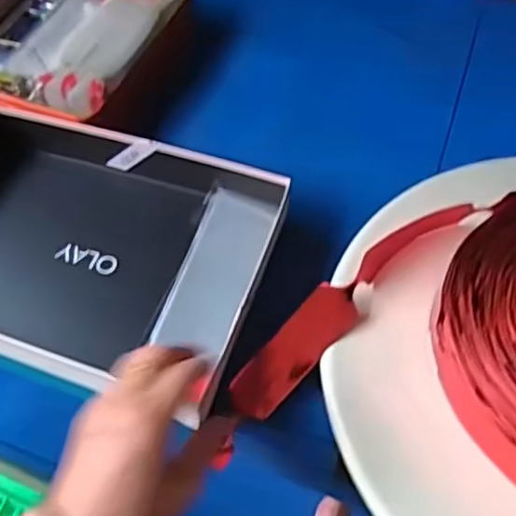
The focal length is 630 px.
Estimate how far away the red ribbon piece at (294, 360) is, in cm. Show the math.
Edges: (350, 289), (233, 412)
True size: about 12.8 cm
Apparent size = sqrt((350 - 233)^2 + (412 - 289)^2) = 170 px
Depth = focal length * true size / apparent size = 630 * 12.8 / 170 = 47.4 cm
